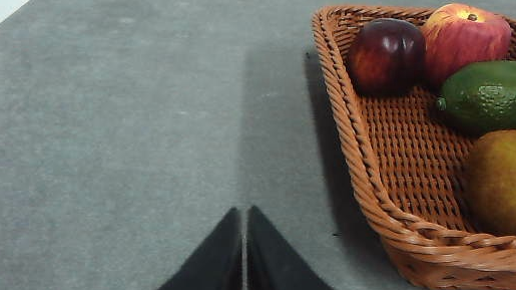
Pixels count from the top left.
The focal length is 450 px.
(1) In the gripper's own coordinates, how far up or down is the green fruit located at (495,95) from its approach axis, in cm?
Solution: 3.1 centimeters down.
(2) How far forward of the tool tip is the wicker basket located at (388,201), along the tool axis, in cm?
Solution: ~7.8 centimeters.
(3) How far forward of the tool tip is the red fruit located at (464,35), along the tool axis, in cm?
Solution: ~25.3 centimeters.
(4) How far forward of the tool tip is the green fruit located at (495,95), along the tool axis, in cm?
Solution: ~19.8 centimeters.
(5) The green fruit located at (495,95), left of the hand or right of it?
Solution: Right.
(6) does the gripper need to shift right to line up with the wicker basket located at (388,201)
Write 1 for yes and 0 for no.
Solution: 1
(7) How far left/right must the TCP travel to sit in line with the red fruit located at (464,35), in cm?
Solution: 17.2 centimeters right.
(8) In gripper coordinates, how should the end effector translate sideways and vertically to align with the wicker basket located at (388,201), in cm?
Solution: 6.5 centimeters right, 4.2 centimeters down.
